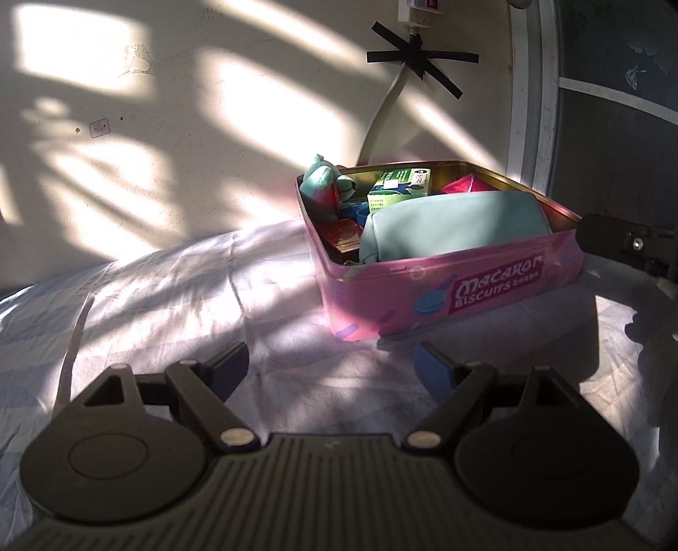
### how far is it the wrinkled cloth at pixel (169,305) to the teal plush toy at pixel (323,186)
It's about 230 mm.

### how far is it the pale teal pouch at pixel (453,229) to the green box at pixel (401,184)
It's about 161 mm.

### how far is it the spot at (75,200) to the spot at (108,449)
It's about 502 mm.

